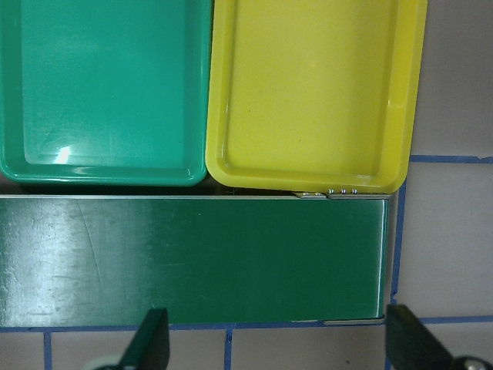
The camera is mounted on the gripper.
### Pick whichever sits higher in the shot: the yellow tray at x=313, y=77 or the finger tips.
In the shot, the yellow tray at x=313, y=77 appears higher than the finger tips.

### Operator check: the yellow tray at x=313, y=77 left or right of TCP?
Pretty sure it's right.

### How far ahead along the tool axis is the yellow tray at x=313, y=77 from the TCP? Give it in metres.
Still 0.331 m.

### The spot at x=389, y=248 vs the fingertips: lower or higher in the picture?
The spot at x=389, y=248 is higher in the picture.

